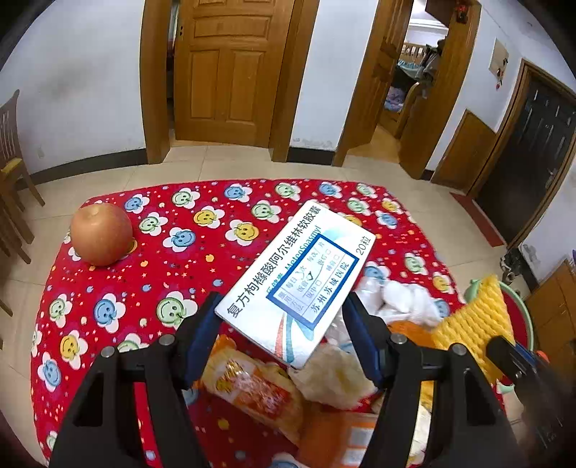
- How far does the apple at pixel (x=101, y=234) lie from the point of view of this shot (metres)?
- about 0.164 metres
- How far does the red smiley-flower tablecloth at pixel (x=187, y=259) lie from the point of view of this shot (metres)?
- about 0.214 metres
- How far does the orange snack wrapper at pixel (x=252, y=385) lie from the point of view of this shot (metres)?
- about 0.129 metres
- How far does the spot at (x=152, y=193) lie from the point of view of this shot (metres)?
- about 0.271 metres
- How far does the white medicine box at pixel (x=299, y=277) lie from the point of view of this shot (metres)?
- about 0.109 metres
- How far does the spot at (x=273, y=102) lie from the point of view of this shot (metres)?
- about 1.311 metres
